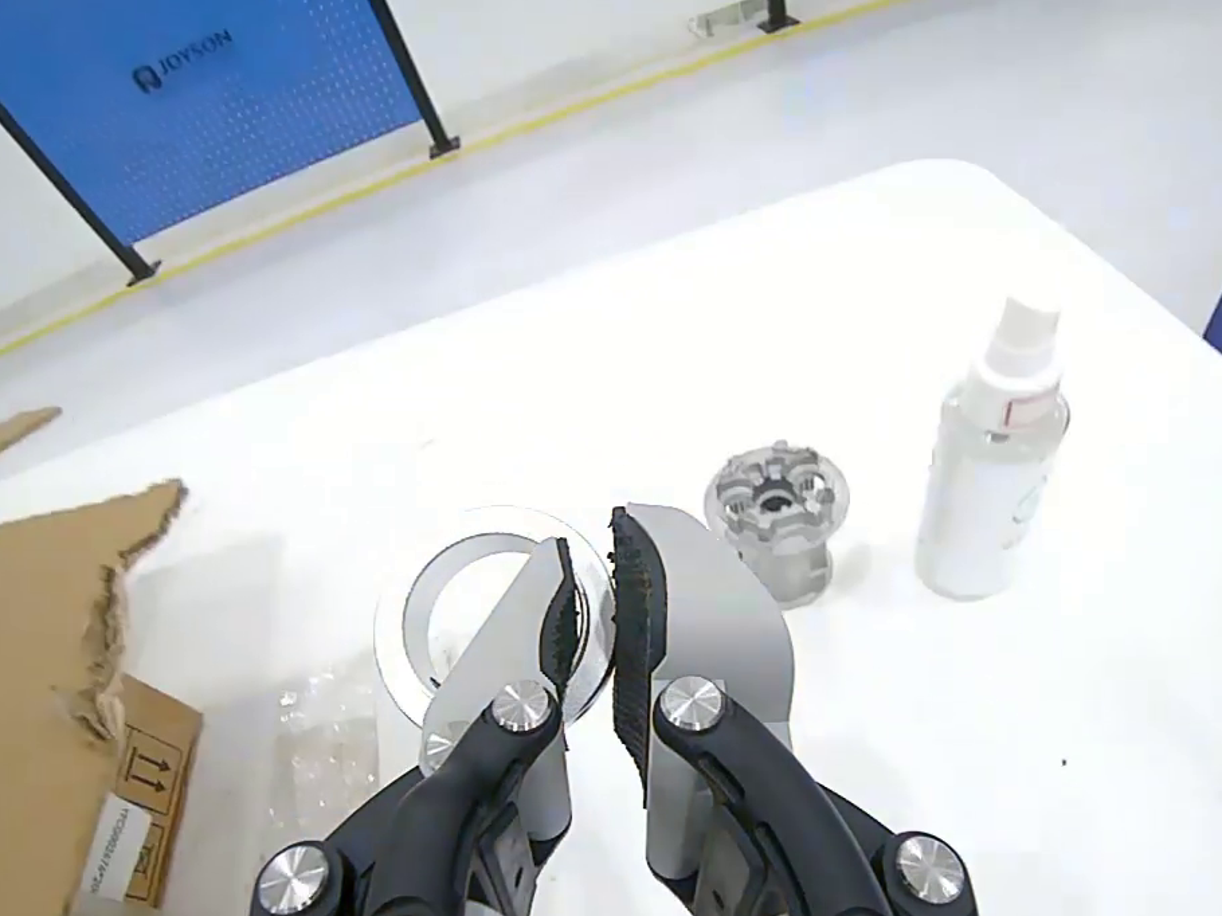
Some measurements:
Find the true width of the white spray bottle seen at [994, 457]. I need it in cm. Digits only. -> 3.9
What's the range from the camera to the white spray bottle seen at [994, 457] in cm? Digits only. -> 20.8
